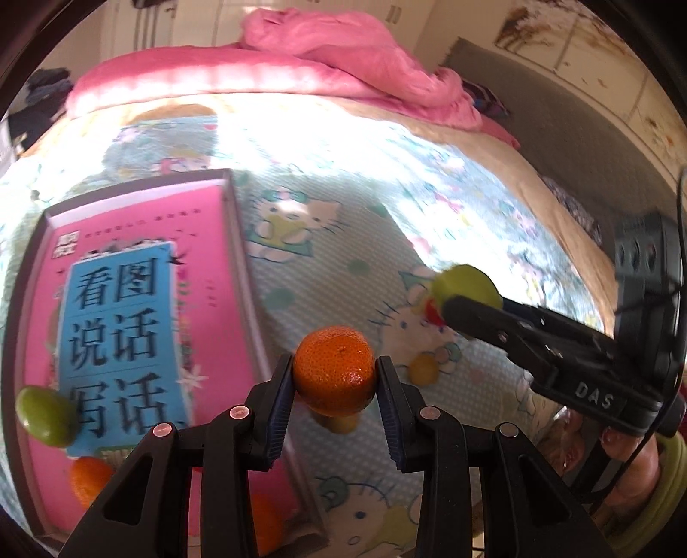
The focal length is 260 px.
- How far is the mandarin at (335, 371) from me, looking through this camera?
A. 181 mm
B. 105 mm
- B
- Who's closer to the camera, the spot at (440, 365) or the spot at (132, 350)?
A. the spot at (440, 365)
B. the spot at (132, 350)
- B
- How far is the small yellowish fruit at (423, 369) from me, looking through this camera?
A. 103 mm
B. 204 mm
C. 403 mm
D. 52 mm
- B
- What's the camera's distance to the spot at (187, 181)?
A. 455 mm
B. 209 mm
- B
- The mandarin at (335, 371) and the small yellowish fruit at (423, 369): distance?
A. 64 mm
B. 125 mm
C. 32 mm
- B
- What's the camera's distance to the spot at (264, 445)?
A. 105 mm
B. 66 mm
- B
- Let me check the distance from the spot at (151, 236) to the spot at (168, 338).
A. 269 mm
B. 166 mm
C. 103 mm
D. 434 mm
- C
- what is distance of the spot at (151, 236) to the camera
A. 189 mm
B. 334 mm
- A
